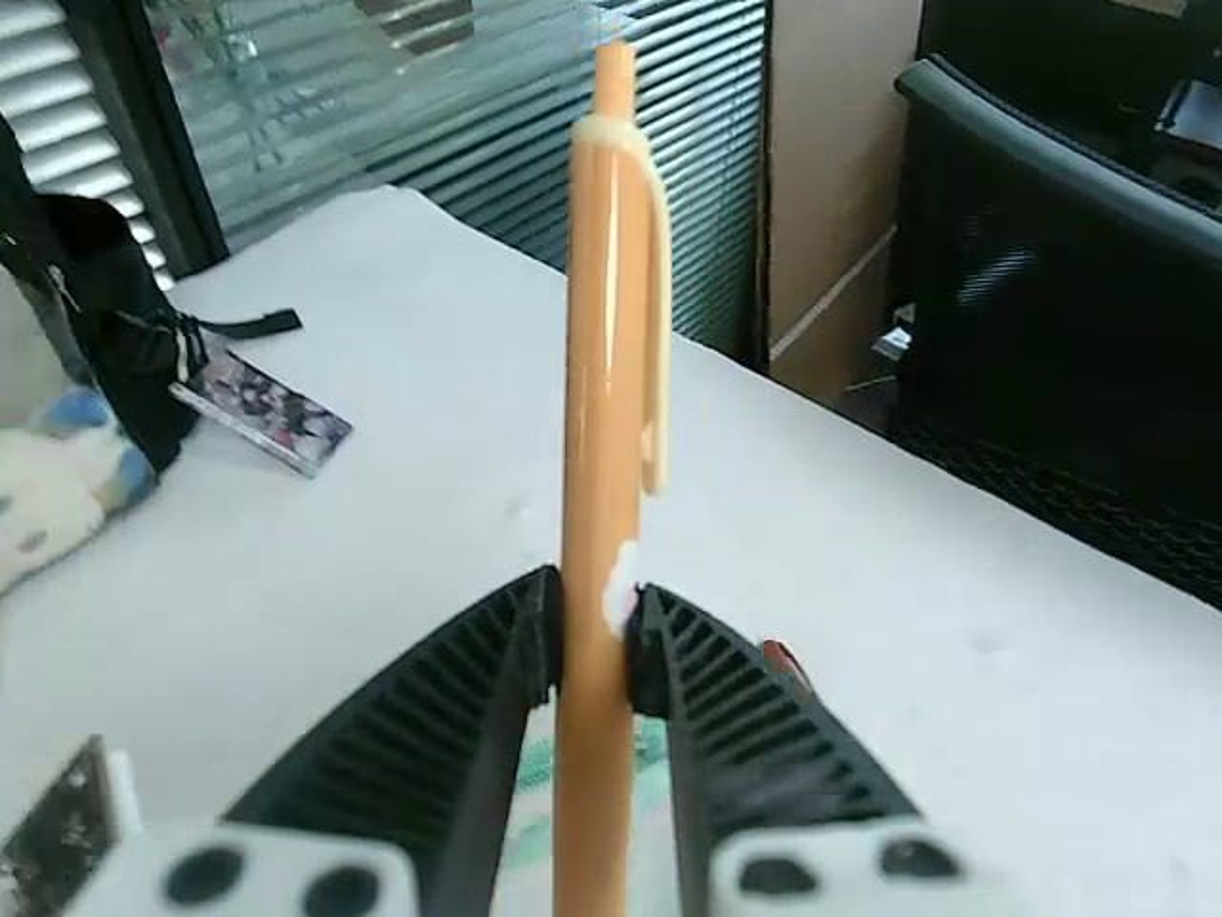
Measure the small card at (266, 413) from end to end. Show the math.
Actual size ≈ 11.0 cm
Endpoints: (196, 372), (331, 451)
Size in pixels = √((331 - 196)² + (451 - 372)²) = 156 px
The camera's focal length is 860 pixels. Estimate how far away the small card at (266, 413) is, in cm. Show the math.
Depth = focal length · actual size / size in pixels = 860 · 11.0 / 156 = 60.6 cm
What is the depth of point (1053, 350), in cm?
61.0
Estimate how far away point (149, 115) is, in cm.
67.5
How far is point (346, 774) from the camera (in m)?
0.088
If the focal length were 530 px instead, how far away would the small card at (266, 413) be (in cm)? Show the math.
Depth = focal length · actual size / size in pixels = 530 · 11.0 / 156 = 37.4 cm
